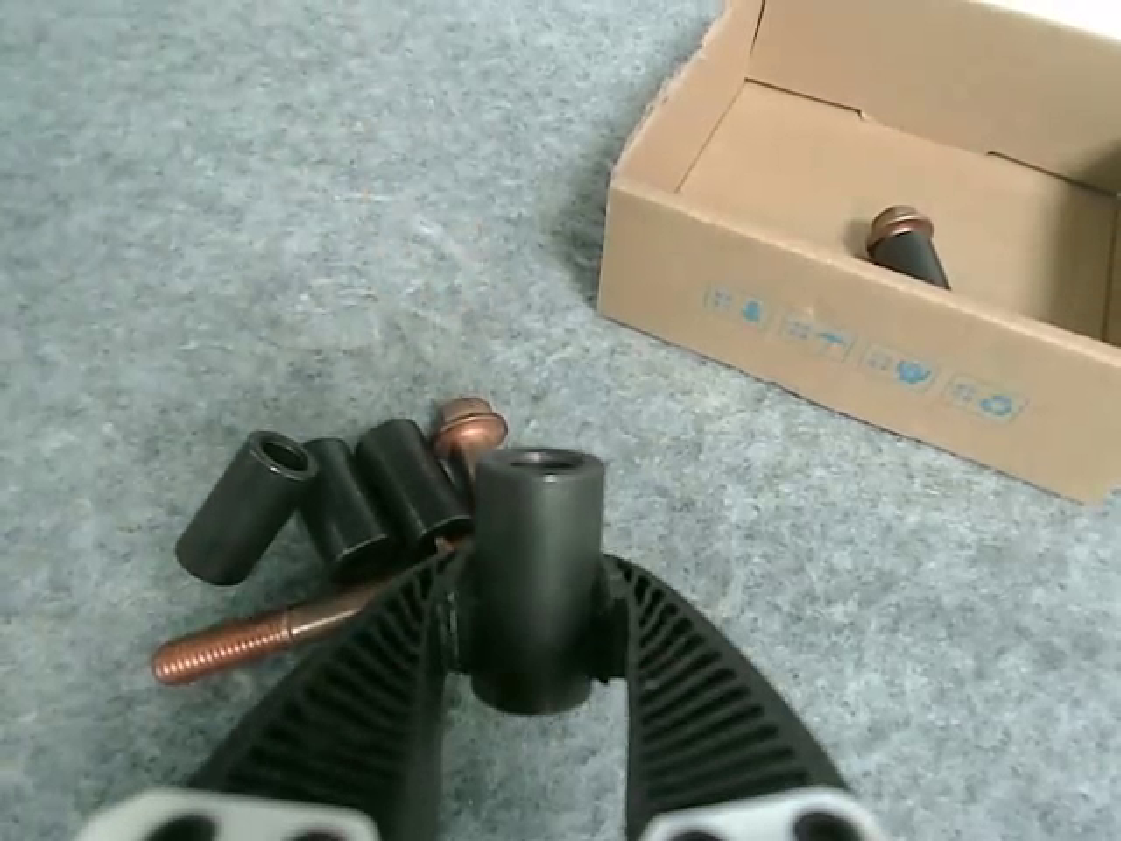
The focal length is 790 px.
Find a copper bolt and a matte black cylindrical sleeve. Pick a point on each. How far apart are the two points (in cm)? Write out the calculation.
Copper bolt: pixel (473, 430), depth ~ 20.2 cm
Matte black cylindrical sleeve: pixel (263, 486), depth ~ 17.3 cm
Offset in the image plane ~ 4.3 cm
Depth offset = 20.2 - 17.3 = 2.9 cm
Distance = sqrt(offset in the image plane**2 + depth offset**2) = sqrt(4.3**2 + 2.9**2) = 5.2 cm
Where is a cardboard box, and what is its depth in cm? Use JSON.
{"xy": [815, 114], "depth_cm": 31.1}
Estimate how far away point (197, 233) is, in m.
0.252
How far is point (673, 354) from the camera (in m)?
0.237
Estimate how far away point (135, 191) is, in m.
0.261
